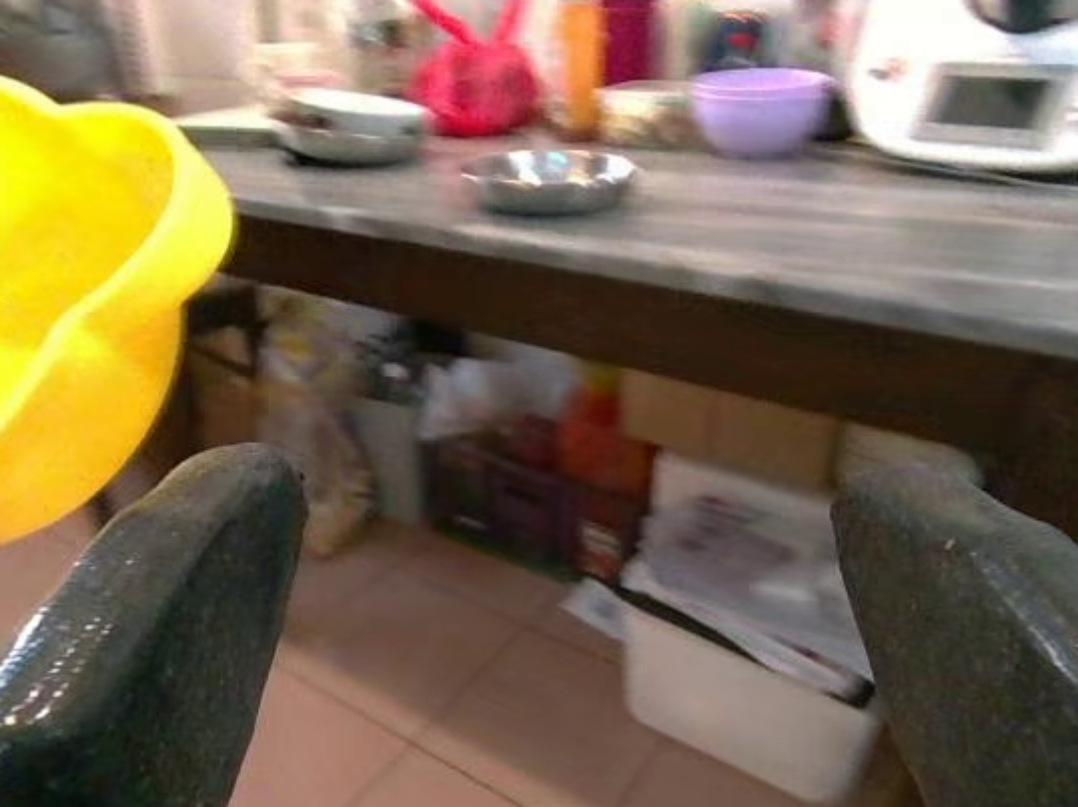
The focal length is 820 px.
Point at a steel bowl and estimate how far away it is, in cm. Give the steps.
Position in the image: (535, 187)
Opposite edges: (467, 183), (630, 183)
Size in the image = 630 - 467 = 163 px
Physical size ≈ 13.2 cm
Distance = focal length · physical size / size in the image = 820 · 13.2 / 163 = 66.4 cm
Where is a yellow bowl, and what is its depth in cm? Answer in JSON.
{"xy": [55, 237], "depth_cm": 20.2}
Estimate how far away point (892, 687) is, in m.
0.087
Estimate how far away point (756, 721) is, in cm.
99.7
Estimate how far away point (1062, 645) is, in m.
0.062
